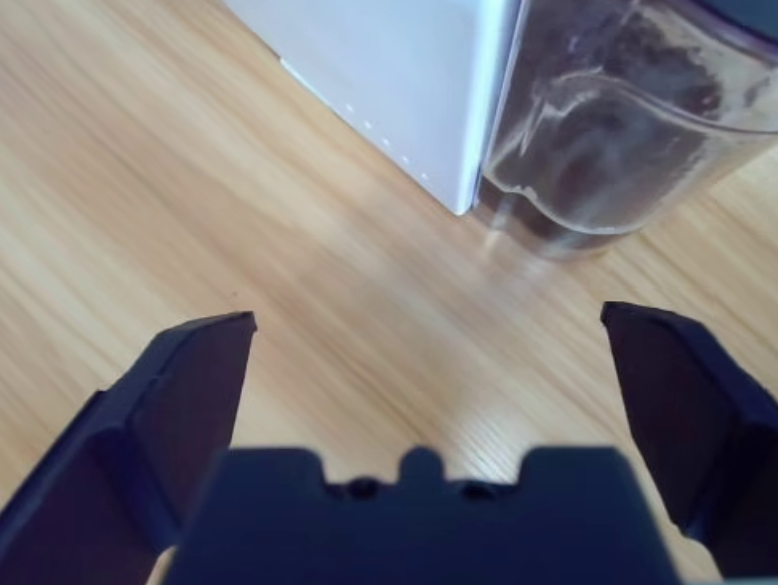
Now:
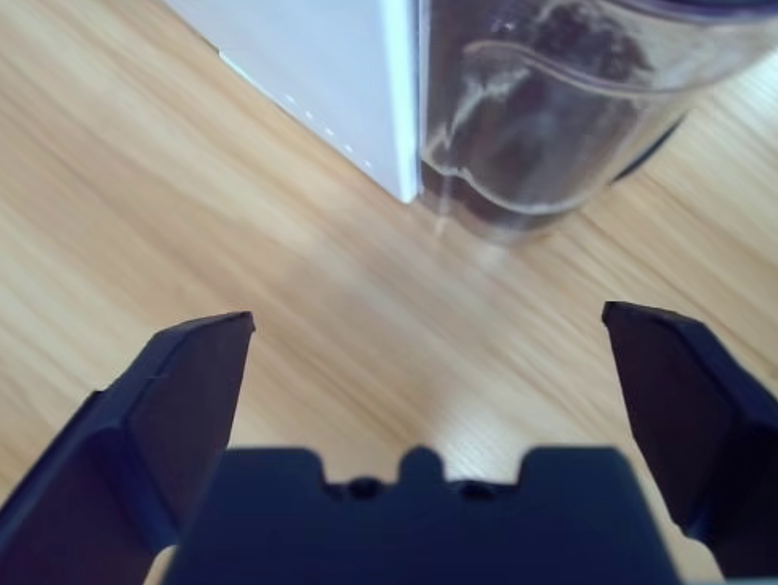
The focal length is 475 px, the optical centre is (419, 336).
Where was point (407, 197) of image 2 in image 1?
[461, 210]
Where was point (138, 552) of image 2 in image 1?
on the gripper
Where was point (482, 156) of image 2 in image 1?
[549, 177]
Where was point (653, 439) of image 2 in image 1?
on the gripper
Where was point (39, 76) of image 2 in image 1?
[102, 76]
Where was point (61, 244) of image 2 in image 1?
[119, 243]
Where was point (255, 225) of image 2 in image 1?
[308, 232]
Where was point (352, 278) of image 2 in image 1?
[402, 289]
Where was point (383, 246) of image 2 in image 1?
[434, 258]
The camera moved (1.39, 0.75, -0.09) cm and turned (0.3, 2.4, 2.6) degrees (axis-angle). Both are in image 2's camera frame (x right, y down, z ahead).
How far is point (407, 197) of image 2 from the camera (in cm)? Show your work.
Same point in image 1: (461, 210)
Lens distortion: small
Corrected for the turn = (461, 210) rotated by (-0.3, -2.4, -2.6) degrees = (435, 212)
Disparity in x = 435 − 407 = 28 px
Pixels from centre = 435 − 419 = 16 px
Depth = (focal length × move right − pixels from centre × move ahead) ÷ disparity = (475 × 1.39 − 16 × (-0.09)) ÷ 28 = (660.25 − (-1.44)) ÷ 28 = 661.69 ÷ 28 = 23.6 cm
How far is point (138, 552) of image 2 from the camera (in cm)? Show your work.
Same point in image 1: it moves with the camera, so can't triangulate
Depth ≈ 8.1 cm
